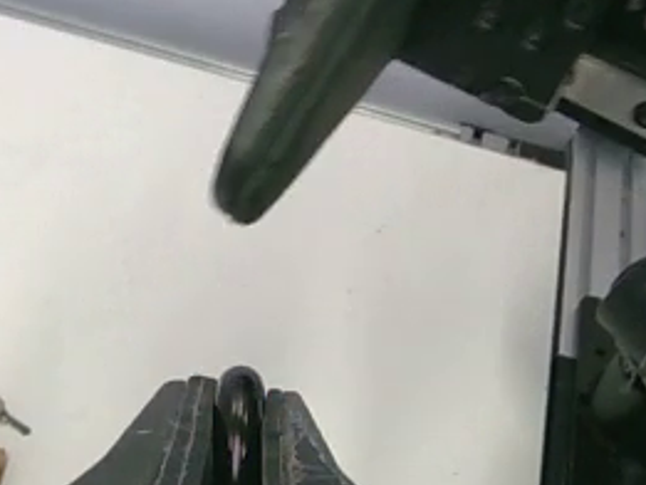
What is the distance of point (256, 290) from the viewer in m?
0.64

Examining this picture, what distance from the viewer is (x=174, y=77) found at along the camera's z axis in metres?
0.77

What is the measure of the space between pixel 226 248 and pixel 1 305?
15.4 centimetres

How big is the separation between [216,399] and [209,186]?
568 millimetres

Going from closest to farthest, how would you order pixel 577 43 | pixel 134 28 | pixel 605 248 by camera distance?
pixel 577 43 < pixel 605 248 < pixel 134 28

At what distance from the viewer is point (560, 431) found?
0.60 metres

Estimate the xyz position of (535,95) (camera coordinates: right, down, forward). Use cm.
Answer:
(4.4, -3.0, 20.6)

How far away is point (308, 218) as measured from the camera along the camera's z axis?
0.69 m

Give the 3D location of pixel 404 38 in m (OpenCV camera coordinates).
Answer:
(0.017, -0.043, 0.210)

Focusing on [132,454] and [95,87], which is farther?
[95,87]

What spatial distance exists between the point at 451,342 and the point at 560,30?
0.46 m

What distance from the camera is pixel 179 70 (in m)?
0.78

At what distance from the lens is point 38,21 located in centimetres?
78.7

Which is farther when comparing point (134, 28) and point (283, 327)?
point (134, 28)

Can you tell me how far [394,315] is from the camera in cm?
64.7

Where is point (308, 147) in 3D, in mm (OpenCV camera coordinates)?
(-3, -15, 153)

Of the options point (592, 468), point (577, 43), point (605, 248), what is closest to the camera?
point (577, 43)

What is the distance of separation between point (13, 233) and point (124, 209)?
7.7cm

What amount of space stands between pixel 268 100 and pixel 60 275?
0.49 m

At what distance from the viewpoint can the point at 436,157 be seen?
2.509ft

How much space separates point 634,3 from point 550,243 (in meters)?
0.54

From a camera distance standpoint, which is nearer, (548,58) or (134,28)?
(548,58)

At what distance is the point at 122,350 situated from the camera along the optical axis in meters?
0.58
